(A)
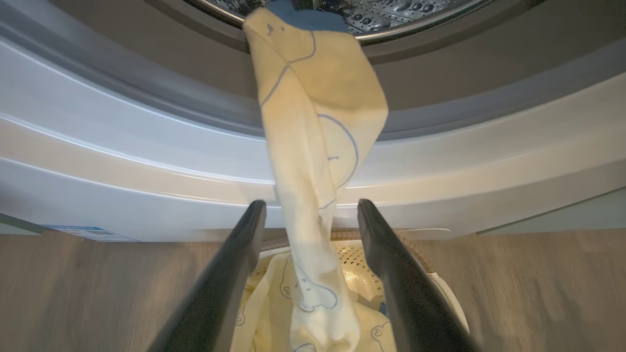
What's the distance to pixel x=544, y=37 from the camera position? 122 mm
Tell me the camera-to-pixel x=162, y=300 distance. 365 mm
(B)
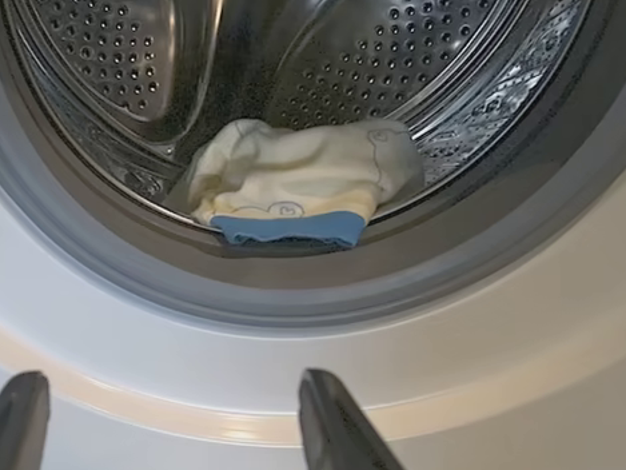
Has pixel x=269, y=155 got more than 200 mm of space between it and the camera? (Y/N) Y
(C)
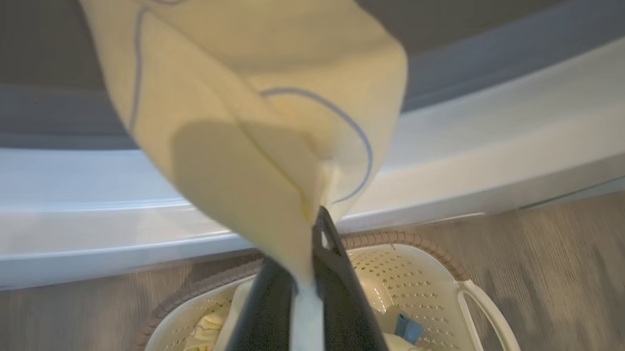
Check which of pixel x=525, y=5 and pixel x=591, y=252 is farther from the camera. Pixel x=591, y=252
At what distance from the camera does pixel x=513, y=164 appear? 149 mm
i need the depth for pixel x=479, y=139 141 mm
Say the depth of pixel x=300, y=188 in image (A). 148 mm
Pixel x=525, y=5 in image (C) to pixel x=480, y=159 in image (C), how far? 94 mm
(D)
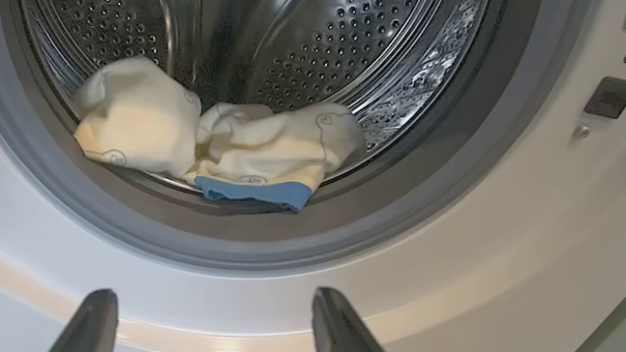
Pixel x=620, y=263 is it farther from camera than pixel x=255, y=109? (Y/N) N
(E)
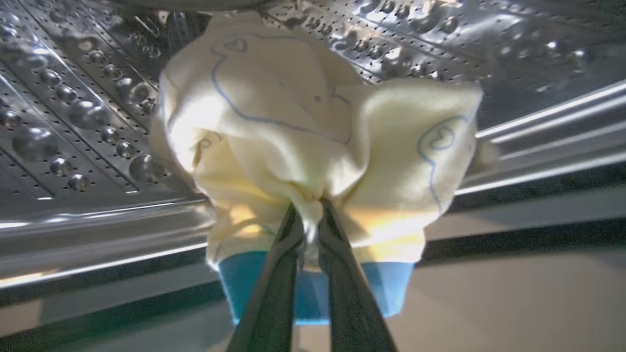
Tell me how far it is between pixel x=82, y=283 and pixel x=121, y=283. 16 mm
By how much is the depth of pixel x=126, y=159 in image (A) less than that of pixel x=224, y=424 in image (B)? 240 mm
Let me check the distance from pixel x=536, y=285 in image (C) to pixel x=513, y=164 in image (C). 393 mm
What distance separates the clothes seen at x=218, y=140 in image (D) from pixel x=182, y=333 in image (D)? 170 mm
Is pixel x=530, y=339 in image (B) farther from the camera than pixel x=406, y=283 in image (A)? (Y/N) Y
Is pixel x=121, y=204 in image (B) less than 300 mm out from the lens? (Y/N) N
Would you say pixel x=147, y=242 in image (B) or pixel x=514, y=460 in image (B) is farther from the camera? Pixel x=514, y=460 in image (B)
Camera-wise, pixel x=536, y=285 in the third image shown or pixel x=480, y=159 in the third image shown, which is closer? Pixel x=480, y=159 in the third image shown
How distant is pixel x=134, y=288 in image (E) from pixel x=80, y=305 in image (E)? 22 mm
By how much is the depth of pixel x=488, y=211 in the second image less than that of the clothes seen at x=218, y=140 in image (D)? 78 mm
